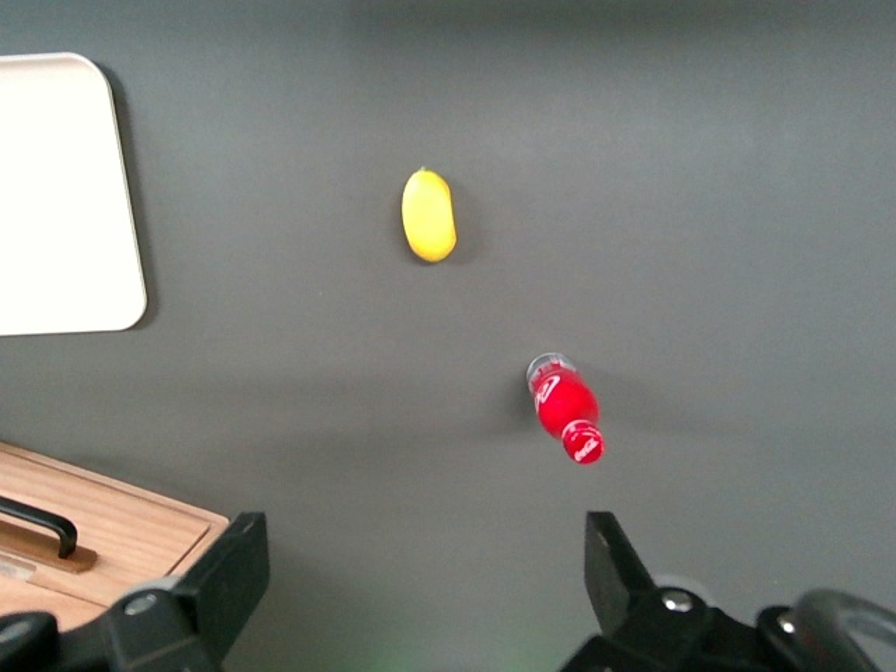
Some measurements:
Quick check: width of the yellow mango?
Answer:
I'd estimate 1.7 inches.
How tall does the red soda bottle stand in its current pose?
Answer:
Its top is 7.5 inches up.
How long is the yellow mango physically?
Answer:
3.4 inches end to end.
